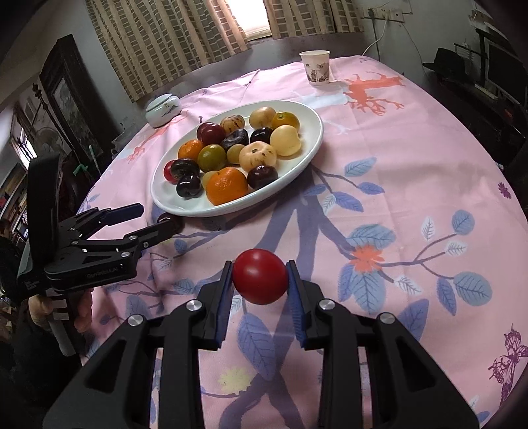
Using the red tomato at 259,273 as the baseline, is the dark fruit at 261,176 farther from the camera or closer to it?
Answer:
farther
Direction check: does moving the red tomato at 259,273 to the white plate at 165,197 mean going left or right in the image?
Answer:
left
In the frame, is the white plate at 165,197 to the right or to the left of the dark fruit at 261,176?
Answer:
left
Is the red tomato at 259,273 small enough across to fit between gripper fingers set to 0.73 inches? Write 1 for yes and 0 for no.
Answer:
0
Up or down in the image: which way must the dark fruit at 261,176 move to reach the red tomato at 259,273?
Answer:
down
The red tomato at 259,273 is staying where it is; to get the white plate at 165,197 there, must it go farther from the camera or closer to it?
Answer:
closer
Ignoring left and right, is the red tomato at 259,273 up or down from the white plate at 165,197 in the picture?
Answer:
down
